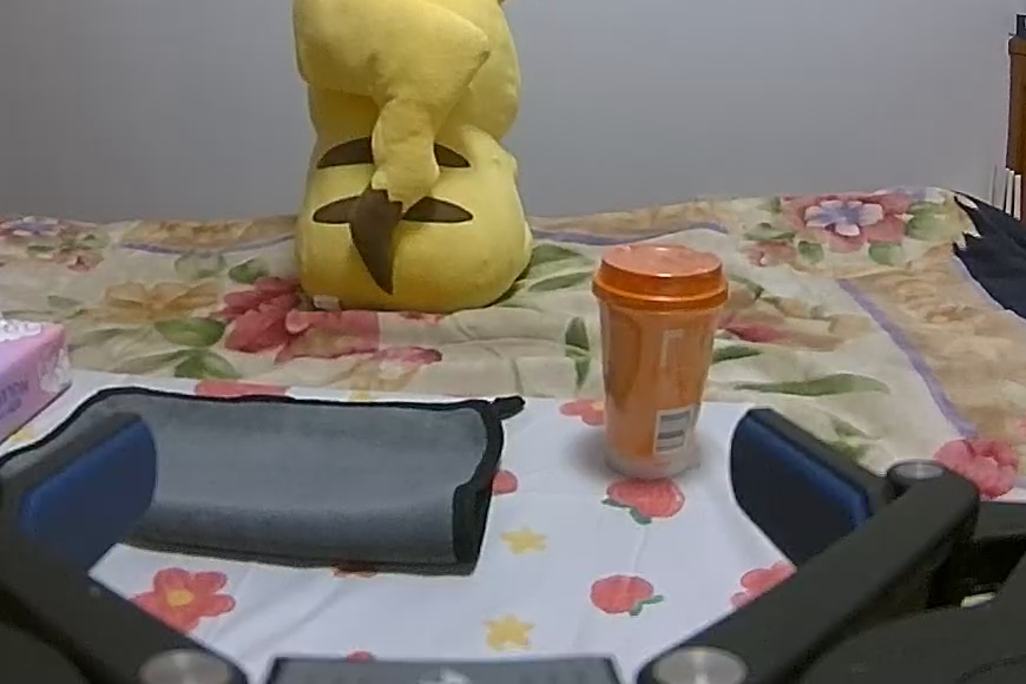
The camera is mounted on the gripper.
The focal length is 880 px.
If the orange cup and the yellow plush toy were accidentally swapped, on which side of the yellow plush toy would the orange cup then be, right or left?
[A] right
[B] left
[B] left

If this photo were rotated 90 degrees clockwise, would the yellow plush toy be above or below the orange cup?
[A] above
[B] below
[A] above

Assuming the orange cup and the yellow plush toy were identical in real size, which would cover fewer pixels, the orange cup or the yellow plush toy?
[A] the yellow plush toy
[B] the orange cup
[A] the yellow plush toy

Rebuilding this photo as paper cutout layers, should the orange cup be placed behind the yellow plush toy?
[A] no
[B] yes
[A] no

